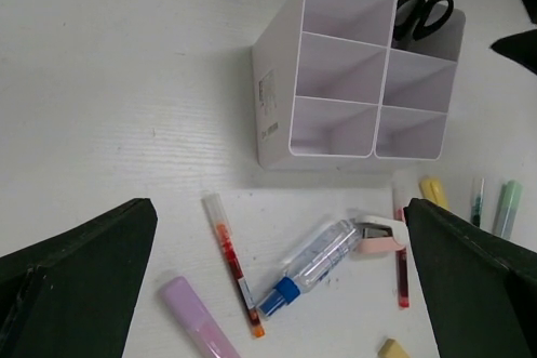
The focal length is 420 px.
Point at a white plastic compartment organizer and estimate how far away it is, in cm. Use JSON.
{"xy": [354, 103], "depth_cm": 39.7}
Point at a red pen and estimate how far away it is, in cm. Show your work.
Pixel: (213, 203)
Edges: (209, 195), (262, 336)
Size in the image = √((262 − 209)² + (336 − 195)²) = 151 px
Physical size ≈ 14.0 cm
Depth = focal length × physical size ÷ size in the image = 420 × 14.0 ÷ 151 = 38.9 cm
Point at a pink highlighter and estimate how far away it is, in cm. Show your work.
Pixel: (187, 306)
Edges: (195, 344), (218, 328)
Size in the image = √((218 − 195)² + (344 − 328)²) = 28 px
Physical size ≈ 2.3 cm
Depth = focal length × physical size ÷ size in the image = 420 × 2.3 ÷ 28 = 34.5 cm
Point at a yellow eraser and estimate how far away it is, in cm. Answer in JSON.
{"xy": [391, 354], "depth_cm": 45.1}
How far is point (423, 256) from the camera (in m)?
0.133
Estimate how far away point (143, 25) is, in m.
0.411
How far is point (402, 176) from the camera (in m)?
0.526
